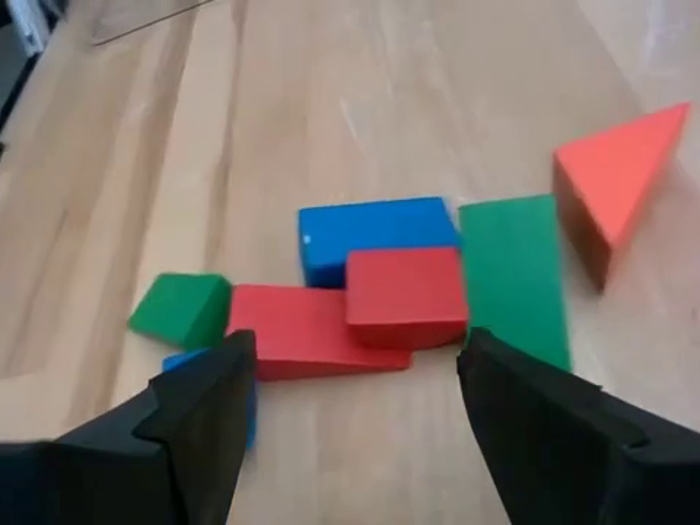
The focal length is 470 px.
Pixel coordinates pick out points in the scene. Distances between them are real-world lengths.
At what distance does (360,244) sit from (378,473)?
7.9 centimetres

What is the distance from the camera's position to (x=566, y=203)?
0.534 feet

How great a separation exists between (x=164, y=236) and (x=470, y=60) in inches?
7.08

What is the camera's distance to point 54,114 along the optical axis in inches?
14.25

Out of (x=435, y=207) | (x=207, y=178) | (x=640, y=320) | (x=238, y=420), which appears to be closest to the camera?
(x=238, y=420)

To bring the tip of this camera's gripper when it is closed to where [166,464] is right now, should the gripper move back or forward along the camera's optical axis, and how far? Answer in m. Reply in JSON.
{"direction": "back", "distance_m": 0.054}

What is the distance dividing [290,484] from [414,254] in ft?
0.291

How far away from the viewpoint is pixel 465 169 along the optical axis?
0.672 feet

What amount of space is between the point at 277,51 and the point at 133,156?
114 millimetres

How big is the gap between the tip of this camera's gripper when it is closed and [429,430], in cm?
6.1

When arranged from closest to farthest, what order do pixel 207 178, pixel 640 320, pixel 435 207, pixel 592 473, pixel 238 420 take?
pixel 592 473
pixel 238 420
pixel 640 320
pixel 435 207
pixel 207 178

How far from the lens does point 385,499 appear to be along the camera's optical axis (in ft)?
0.484

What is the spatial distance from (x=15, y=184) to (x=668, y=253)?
387mm

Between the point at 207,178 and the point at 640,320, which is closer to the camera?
the point at 640,320

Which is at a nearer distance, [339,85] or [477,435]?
[477,435]

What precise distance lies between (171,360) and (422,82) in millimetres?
179

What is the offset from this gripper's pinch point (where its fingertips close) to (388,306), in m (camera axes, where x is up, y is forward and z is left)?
(0.005, 0.046, -0.009)

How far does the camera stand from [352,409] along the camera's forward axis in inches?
6.52

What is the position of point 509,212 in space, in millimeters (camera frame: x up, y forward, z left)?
(16, 157, -51)

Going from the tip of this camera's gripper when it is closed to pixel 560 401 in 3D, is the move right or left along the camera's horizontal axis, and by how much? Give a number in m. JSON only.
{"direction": "right", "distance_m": 0.029}

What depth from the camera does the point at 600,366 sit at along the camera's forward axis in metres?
0.150

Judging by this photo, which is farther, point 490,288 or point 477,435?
point 490,288

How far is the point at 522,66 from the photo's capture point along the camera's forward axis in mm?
226

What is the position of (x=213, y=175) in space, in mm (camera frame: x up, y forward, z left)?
(48, 256, 75)

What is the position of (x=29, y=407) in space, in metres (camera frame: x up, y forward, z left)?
(-0.068, 0.210, 0.150)

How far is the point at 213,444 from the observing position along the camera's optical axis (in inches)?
2.86

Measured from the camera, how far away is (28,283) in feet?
0.848
